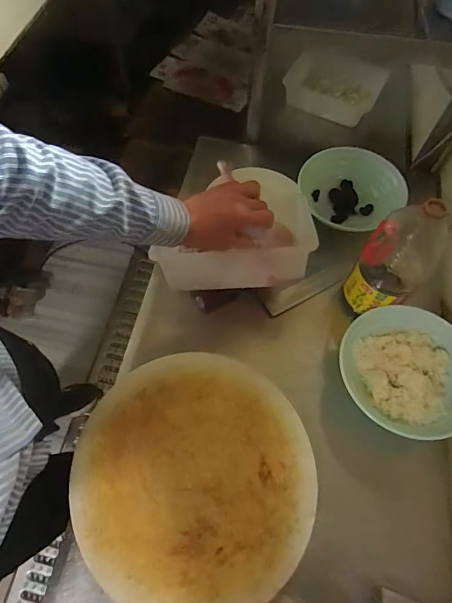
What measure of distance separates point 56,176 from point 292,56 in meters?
1.069

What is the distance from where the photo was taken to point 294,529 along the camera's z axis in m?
0.617

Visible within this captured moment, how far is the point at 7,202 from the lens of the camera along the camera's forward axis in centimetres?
36.5

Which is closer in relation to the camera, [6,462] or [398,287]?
[6,462]

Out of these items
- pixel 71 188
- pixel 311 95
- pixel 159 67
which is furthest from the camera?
pixel 159 67

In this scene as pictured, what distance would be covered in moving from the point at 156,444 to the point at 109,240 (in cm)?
119.6

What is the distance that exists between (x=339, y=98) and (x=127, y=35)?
1189 millimetres

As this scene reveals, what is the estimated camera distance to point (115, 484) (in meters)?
0.638

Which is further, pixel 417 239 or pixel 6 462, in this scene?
pixel 417 239

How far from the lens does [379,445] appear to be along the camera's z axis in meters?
0.691

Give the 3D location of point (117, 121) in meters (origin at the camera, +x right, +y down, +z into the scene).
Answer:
(-0.637, -1.050, 2.224)

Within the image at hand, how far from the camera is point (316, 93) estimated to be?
125.4cm

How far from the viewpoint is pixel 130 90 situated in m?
2.093

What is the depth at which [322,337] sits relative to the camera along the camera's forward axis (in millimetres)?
791

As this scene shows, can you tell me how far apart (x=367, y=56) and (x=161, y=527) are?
126.3 cm

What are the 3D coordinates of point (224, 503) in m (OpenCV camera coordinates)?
(-0.005, 0.308, 0.625)

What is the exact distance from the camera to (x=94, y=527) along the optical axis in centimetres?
60.8

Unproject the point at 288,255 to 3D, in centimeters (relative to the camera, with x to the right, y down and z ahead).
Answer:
(10.1, -7.6, 64.6)

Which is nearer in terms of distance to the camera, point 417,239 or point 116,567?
point 116,567

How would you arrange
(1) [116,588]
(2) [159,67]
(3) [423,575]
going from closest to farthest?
(1) [116,588] → (3) [423,575] → (2) [159,67]

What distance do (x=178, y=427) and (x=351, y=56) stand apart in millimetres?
1137

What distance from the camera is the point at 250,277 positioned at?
2.208 feet

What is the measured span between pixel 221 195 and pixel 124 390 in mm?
384
